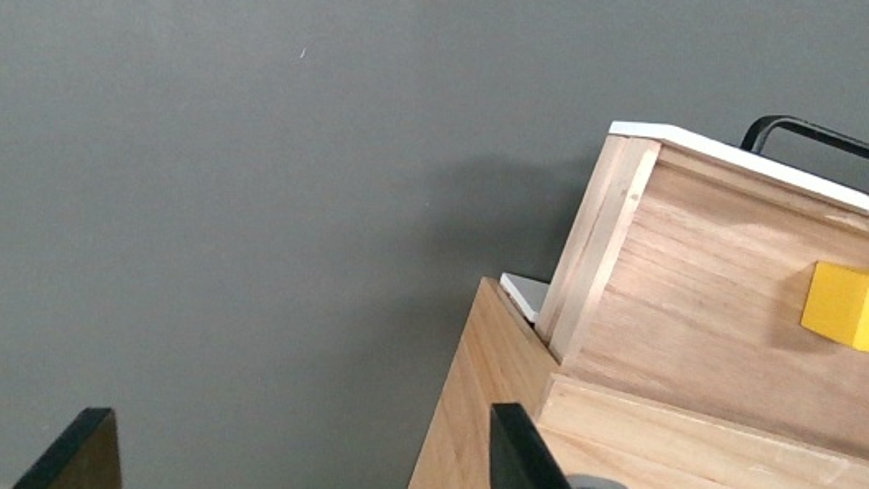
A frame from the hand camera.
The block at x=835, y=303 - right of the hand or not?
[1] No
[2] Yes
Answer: [2]
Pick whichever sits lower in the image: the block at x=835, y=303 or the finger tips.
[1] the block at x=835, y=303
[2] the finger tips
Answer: [2]
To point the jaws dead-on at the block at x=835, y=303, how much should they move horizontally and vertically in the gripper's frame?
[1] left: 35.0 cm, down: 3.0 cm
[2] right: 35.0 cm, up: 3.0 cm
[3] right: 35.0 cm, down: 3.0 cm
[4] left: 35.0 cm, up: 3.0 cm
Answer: [3]
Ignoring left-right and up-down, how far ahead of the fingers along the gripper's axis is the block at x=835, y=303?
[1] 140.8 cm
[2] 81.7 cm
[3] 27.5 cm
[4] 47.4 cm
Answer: [3]
